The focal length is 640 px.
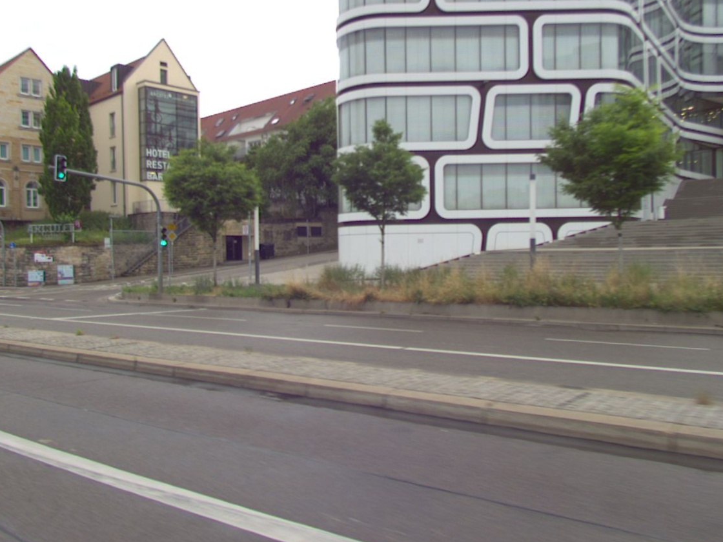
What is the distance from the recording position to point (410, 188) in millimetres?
23411

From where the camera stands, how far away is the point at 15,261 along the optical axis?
1812 inches

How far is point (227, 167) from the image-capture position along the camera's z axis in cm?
2789

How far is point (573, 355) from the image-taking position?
11.0m

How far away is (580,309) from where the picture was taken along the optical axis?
1758 cm

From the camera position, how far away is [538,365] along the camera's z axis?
9.99 meters

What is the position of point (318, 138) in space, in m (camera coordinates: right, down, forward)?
(-4.37, -12.92, 64.08)

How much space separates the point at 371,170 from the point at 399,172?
1.03 meters

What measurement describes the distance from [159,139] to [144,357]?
5048cm

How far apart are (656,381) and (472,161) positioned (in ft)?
87.3

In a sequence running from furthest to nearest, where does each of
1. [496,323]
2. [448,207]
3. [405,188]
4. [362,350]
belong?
[448,207] > [405,188] > [496,323] > [362,350]

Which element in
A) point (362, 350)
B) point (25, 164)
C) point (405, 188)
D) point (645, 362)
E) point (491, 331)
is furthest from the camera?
point (25, 164)

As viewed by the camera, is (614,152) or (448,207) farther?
(448,207)

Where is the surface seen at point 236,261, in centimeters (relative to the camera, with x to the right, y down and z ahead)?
(-1166, -87, 5927)

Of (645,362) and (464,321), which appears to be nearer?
(645,362)

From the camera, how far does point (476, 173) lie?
34.1 metres

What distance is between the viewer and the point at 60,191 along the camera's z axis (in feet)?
163

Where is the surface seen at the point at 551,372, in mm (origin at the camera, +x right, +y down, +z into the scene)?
(2635, 1378, 9225)

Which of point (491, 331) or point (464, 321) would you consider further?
point (464, 321)

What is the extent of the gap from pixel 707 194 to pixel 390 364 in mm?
42690

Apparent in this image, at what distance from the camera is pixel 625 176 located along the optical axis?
60.1ft

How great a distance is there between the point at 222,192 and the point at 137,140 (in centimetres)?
3357

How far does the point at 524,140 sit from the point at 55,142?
35928 mm
